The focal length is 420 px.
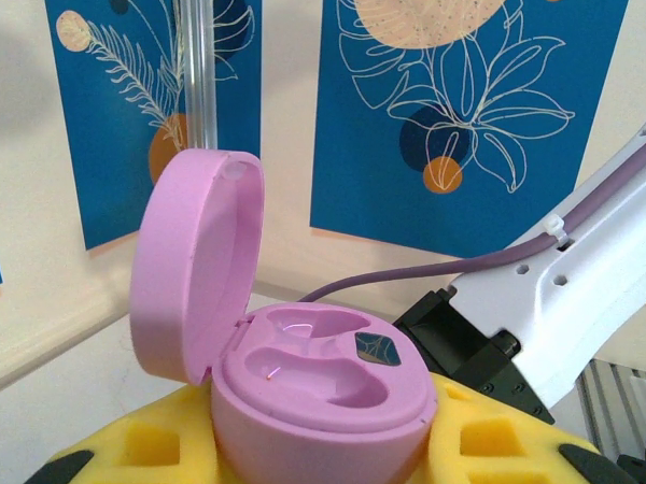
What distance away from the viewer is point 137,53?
670 mm

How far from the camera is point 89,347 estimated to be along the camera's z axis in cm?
63.0

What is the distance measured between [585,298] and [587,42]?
52.9cm

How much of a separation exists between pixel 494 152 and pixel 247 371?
0.656 meters

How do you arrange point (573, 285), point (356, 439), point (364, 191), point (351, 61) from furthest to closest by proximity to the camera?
1. point (364, 191)
2. point (351, 61)
3. point (573, 285)
4. point (356, 439)

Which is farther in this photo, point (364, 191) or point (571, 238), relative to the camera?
point (364, 191)

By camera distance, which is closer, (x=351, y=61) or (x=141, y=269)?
(x=141, y=269)

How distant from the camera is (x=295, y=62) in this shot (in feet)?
2.381

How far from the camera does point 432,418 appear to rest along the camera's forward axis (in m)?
0.067

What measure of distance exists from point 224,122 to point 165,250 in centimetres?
80.1

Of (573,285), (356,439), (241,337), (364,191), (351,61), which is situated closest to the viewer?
(356,439)

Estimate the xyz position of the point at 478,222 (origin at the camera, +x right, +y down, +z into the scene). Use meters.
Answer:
(0.252, -0.032, 0.687)

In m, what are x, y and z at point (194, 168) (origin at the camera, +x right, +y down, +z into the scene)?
(-0.023, -0.013, 0.075)

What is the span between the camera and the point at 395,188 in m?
0.725

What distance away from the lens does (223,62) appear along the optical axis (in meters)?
0.777

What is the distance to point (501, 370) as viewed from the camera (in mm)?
178

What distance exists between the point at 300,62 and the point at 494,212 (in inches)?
16.05

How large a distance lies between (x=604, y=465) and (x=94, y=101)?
2.338 feet

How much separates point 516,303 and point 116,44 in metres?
0.676

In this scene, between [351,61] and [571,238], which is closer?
[571,238]

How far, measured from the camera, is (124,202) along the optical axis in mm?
704

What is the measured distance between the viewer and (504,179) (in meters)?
0.652

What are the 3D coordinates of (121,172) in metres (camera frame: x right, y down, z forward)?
(-0.330, -0.113, 0.685)
